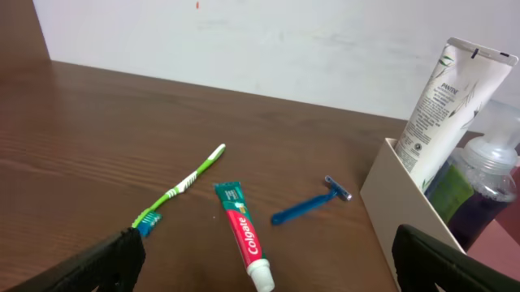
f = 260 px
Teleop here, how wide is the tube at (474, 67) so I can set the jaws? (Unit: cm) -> about 5.4 centimetres
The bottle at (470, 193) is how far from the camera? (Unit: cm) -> about 25.5 centimetres
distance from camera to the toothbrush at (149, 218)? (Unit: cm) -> about 27.7 centimetres
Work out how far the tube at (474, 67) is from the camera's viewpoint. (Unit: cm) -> about 23.4 centimetres
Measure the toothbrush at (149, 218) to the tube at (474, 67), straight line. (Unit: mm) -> about 346 millimetres
